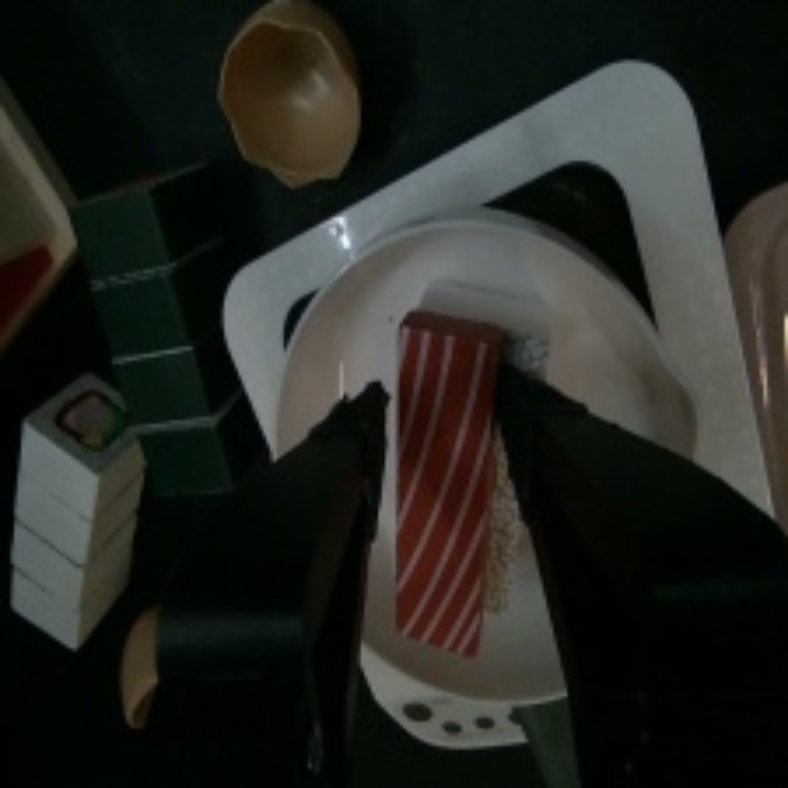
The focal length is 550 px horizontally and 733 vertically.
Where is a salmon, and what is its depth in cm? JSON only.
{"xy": [453, 492], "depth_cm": 14.2}
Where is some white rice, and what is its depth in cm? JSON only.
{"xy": [527, 330], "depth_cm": 13.9}
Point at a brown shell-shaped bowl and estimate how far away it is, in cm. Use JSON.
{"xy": [288, 85], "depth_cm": 17.8}
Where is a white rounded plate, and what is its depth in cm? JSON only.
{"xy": [611, 369], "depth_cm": 14.7}
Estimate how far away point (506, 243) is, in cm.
14.0
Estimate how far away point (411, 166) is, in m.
0.187
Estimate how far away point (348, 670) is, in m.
0.104
